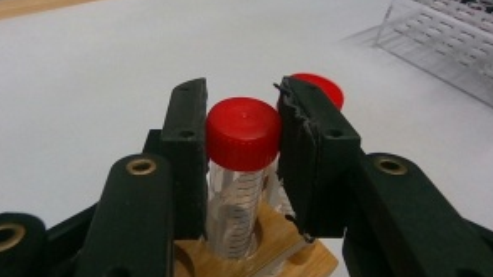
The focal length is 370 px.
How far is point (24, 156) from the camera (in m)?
0.254
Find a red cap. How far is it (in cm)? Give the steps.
Pixel: (242, 118)
Endpoints: (243, 98), (243, 170)
Apparent span = 170 − 98 = 72 px
True span ≈ 1.9 cm
Distance from the camera = focal length × true span ÷ apparent span = 370 × 1.9 ÷ 72 = 9.8 cm
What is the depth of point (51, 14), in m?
0.414
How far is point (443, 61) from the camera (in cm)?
39.8
